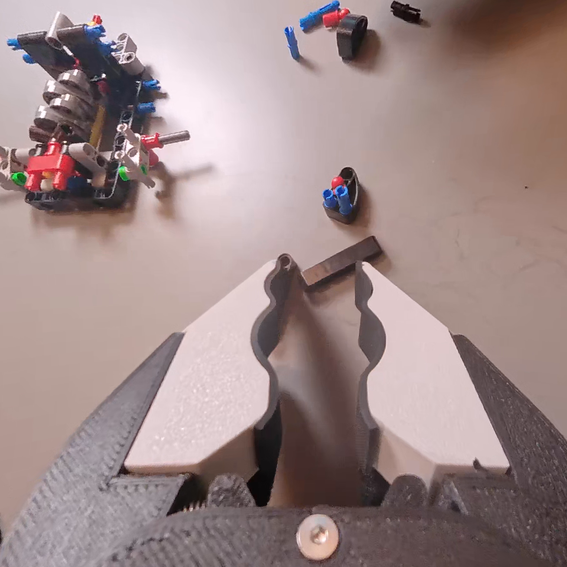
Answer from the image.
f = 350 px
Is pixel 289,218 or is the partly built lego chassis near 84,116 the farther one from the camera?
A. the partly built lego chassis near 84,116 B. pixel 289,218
A
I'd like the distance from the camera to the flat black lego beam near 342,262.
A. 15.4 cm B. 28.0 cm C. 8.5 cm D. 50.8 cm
A
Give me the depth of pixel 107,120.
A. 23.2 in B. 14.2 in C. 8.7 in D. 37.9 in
C
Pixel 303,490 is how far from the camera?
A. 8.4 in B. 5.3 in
B
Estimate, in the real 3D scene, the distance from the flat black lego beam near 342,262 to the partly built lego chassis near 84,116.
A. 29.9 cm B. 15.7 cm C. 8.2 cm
B
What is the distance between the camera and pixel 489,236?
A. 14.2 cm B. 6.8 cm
A
